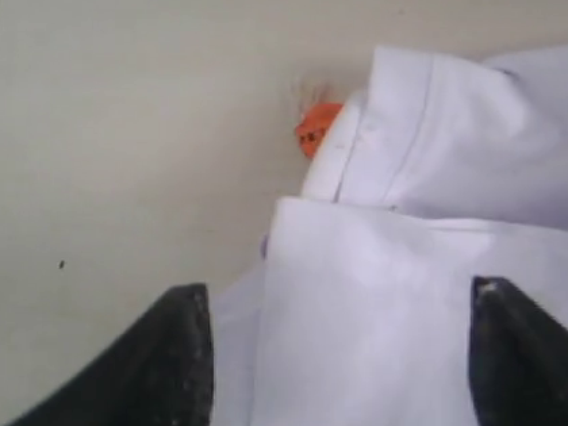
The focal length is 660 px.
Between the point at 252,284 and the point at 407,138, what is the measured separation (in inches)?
3.34

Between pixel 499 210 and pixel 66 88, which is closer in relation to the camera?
pixel 499 210

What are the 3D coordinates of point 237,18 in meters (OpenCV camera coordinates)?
(-0.020, -0.084, 0.284)

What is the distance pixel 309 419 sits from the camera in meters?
0.24

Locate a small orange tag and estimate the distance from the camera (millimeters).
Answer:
[319, 130], 248 millimeters

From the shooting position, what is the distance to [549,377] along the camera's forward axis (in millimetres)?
83

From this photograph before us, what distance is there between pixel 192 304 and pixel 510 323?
0.05 metres

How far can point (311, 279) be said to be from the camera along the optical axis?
0.24 metres

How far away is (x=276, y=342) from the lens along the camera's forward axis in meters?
0.25

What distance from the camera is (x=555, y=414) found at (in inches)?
3.12

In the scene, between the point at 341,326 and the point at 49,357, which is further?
the point at 49,357

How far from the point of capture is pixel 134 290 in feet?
1.00

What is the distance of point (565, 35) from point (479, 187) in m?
0.06

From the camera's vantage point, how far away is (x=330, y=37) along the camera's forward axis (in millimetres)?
255

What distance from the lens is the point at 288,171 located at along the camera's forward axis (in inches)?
10.34

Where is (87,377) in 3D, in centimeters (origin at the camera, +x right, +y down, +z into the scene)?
(-2.5, 2.1, 9.0)

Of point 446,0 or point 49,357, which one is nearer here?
point 446,0

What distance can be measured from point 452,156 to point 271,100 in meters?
0.08
